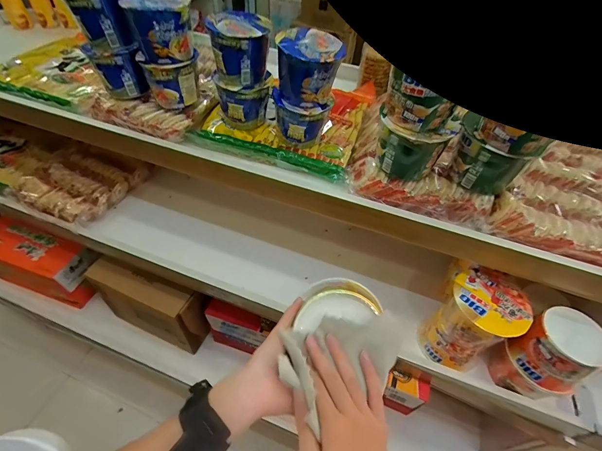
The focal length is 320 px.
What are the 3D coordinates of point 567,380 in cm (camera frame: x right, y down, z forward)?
(50.5, 29.4, 60.0)

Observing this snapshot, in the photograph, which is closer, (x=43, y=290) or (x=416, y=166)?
(x=416, y=166)

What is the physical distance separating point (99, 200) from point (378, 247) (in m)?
0.845

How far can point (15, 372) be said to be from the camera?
4.595ft

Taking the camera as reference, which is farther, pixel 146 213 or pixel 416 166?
pixel 146 213

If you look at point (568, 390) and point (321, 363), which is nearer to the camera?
point (321, 363)

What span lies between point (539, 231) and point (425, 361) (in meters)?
0.382

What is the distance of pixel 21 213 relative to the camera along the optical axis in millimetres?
969

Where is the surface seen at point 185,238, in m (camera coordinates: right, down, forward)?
(-0.373, 0.042, 1.023)

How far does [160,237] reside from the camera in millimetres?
1010

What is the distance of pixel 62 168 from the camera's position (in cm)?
100.6

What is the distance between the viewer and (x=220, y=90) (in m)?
0.704

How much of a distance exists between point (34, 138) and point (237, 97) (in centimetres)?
99.5

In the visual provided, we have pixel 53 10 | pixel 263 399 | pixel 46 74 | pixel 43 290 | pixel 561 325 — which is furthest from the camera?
pixel 43 290

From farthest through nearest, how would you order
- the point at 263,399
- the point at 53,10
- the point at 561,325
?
1. the point at 53,10
2. the point at 561,325
3. the point at 263,399

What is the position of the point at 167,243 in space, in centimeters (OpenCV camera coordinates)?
(-42.5, 5.8, 100.7)

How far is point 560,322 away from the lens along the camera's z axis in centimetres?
60.3

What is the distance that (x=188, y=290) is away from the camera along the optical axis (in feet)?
3.107

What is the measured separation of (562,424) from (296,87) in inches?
35.59

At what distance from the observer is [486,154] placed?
54.5cm

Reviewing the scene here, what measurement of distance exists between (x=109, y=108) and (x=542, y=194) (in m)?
0.968

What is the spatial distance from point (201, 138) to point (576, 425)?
40.72 inches

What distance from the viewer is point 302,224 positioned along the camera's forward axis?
1.070 m
